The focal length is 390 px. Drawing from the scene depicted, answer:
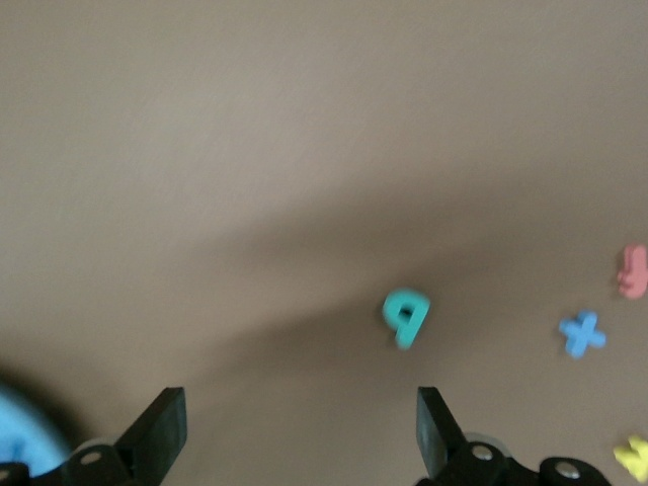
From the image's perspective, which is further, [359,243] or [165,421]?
[359,243]

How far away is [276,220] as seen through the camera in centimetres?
23.5

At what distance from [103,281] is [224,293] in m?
0.07

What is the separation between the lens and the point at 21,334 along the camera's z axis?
235mm

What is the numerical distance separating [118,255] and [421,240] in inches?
7.21

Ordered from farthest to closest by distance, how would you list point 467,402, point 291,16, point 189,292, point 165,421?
point 467,402 → point 189,292 → point 291,16 → point 165,421

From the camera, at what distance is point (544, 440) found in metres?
0.27

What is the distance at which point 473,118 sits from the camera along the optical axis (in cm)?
23.4

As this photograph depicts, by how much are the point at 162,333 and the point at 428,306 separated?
6.60 inches

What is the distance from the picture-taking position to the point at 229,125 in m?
0.23

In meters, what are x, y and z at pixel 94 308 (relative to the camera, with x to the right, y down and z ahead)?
(-0.141, 0.037, 0.236)

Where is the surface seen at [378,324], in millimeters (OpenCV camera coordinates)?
(33, 49, 251)

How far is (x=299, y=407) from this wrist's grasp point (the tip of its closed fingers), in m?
0.10

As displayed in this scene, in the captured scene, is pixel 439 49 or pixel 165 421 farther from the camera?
pixel 439 49

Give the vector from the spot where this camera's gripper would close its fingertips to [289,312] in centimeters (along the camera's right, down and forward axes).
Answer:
(-1.3, -2.2, 8.1)

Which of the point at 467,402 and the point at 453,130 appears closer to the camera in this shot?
the point at 453,130

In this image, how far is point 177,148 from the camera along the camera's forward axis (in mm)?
225

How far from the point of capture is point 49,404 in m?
0.24

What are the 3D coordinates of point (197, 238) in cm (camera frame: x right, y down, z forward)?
(-7.7, -0.5, 23.4)

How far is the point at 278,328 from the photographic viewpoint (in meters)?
0.25

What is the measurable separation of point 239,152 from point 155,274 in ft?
0.29

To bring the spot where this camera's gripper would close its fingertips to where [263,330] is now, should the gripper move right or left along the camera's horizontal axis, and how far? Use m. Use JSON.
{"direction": "left", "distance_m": 0.029}

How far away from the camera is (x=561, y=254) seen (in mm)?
252

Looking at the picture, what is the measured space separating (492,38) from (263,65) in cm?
13.4

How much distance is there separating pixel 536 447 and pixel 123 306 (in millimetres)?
293

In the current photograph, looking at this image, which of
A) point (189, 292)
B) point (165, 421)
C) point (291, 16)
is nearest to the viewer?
point (165, 421)

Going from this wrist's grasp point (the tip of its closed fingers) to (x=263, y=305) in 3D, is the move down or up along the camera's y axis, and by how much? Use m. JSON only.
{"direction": "up", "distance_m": 0.026}
